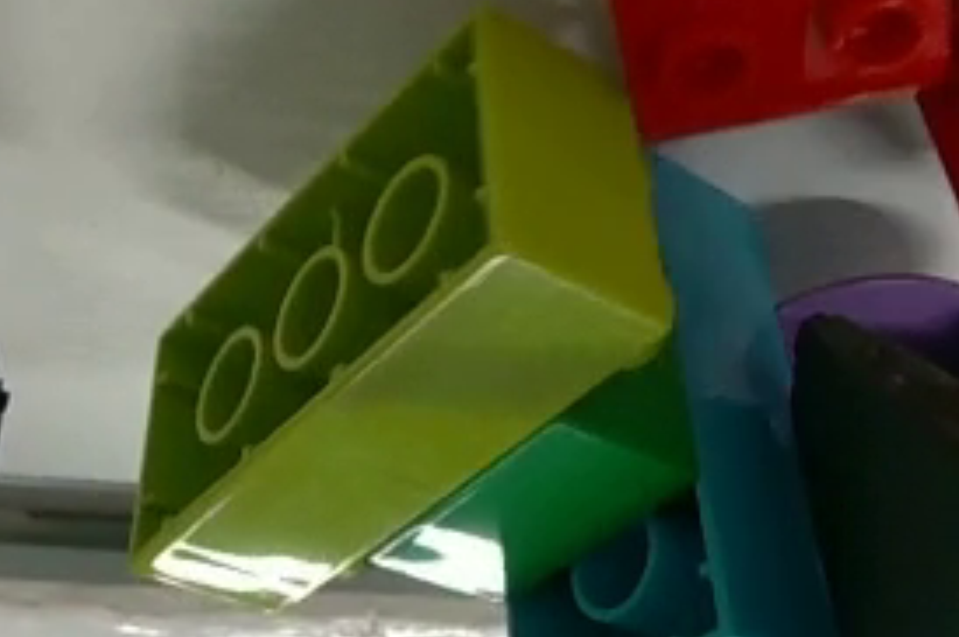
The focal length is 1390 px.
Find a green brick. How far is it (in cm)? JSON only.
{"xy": [460, 274], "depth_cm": 11.2}
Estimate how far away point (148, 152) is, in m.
0.168
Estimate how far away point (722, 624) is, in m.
0.122
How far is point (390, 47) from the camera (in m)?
0.157
